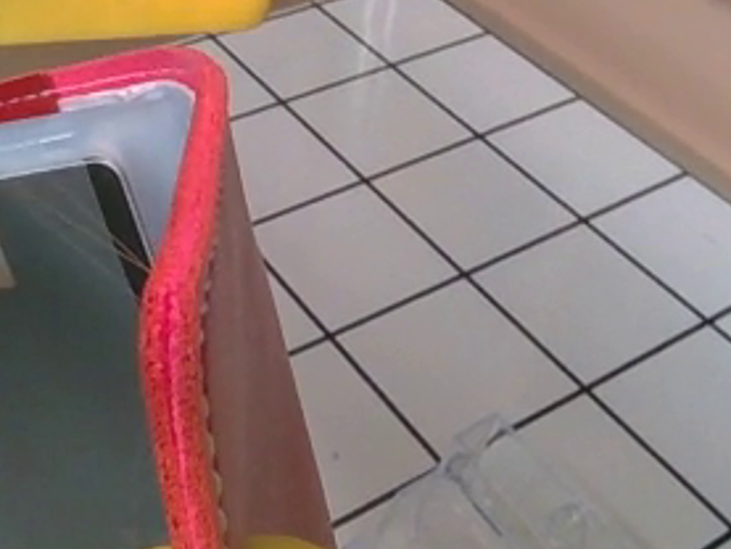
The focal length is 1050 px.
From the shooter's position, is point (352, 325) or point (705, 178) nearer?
point (352, 325)

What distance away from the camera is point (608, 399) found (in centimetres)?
59.2

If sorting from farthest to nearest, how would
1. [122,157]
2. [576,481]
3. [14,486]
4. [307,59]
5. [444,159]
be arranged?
[307,59] → [444,159] → [576,481] → [14,486] → [122,157]

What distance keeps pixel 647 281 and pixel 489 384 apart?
13.8 cm

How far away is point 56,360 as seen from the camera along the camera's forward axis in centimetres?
14.1

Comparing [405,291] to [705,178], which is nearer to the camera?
[405,291]

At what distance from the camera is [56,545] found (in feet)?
0.51

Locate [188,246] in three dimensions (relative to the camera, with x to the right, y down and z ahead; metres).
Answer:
(-0.013, -0.002, 0.073)

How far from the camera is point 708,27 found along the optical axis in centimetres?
74.4

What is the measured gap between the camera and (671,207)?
2.359ft

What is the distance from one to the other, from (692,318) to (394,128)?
23.3cm

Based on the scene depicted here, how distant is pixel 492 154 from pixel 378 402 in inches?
9.38

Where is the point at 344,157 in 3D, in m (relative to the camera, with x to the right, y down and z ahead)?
(-0.016, -0.080, 0.713)

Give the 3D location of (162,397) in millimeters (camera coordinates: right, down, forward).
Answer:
(-13, 8, 66)

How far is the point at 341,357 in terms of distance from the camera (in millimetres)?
588

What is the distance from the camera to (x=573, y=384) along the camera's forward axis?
0.60 m

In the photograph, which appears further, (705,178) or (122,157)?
(705,178)

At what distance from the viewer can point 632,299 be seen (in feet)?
2.13

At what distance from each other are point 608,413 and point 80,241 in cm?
48.8

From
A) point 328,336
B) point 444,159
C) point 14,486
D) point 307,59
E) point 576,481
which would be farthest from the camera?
point 307,59

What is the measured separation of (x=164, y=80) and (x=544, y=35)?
767 mm

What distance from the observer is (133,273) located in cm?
13.5

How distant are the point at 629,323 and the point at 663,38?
0.25 metres
